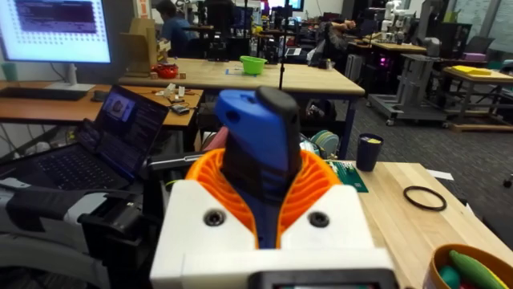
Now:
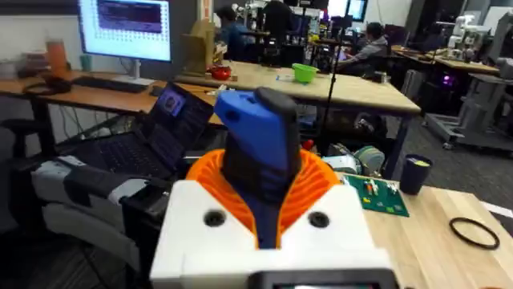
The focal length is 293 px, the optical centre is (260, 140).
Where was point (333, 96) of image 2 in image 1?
[284, 86]
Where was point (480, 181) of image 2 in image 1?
[420, 151]
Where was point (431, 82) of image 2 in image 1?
[370, 64]
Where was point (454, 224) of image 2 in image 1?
[407, 193]
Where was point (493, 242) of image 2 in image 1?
[441, 204]
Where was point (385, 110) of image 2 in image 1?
[333, 95]
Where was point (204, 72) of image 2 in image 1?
[149, 72]
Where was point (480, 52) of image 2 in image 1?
[409, 34]
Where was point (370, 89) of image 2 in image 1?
[318, 76]
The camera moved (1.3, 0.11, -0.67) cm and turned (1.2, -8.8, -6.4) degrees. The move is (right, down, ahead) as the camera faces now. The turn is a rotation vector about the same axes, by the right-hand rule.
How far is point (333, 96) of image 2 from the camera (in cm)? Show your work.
Same point in image 1: (284, 86)
Lens distortion: small
Without the rotation = (284, 86) rotated by (-1.2, 8.8, 6.4) degrees = (336, 97)
Disparity in x = 336 - 333 = 3 px, too small to triangulate
Estimated depth ≈ 210.8 cm
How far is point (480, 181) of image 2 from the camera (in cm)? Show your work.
Same point in image 1: (420, 151)
Lens distortion: small
Without the rotation = (420, 151) rotated by (-1.2, 8.8, 6.4) degrees = (482, 181)
Disparity in x = 482 - 480 = 2 px, too small to triangulate
Estimated depth ≈ 273.6 cm
